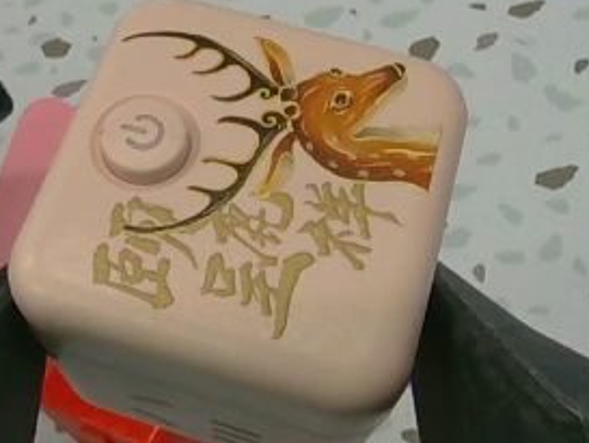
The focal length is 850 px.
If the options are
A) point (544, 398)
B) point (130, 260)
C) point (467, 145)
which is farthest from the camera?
point (467, 145)

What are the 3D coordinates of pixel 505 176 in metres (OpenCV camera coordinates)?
(0.095, -0.021, 0.389)

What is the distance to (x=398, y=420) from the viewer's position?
1.104ft

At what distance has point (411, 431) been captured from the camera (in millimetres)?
334

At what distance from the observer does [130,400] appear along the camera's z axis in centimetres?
13.5

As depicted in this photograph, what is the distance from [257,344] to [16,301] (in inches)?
1.29

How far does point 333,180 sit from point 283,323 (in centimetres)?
2.1

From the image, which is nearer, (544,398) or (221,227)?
(544,398)

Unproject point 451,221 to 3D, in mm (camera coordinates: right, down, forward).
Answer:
(69, 0, 381)

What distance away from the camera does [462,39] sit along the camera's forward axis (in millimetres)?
438

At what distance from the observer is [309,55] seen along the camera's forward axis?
0.125 m

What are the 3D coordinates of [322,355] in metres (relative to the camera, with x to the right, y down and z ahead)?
(0.003, 0.016, 0.107)

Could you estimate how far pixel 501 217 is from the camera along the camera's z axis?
37.8 centimetres

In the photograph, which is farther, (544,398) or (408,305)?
(408,305)

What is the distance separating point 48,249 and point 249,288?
2.7 cm

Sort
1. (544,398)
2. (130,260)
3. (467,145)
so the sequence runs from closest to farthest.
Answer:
1. (544,398)
2. (130,260)
3. (467,145)

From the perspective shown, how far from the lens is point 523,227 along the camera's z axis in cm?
37.3

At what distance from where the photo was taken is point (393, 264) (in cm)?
11.2

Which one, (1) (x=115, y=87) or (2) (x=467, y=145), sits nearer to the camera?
(1) (x=115, y=87)

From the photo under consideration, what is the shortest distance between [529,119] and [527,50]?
0.044m

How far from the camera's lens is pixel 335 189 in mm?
116

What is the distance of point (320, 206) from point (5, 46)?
1.461 ft
